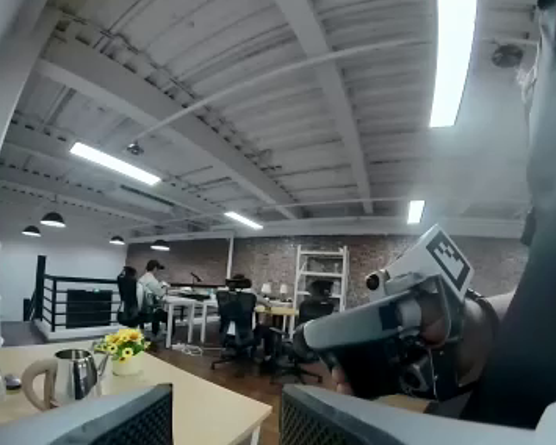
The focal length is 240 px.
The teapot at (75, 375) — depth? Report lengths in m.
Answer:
0.35 m
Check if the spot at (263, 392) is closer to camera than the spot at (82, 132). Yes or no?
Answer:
yes
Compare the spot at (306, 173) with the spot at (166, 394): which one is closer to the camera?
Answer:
the spot at (166, 394)
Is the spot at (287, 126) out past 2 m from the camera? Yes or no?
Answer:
yes
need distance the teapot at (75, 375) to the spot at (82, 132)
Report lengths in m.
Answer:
3.36 m
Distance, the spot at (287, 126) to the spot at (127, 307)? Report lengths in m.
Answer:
3.09 m
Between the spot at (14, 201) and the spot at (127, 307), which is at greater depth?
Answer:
the spot at (14, 201)
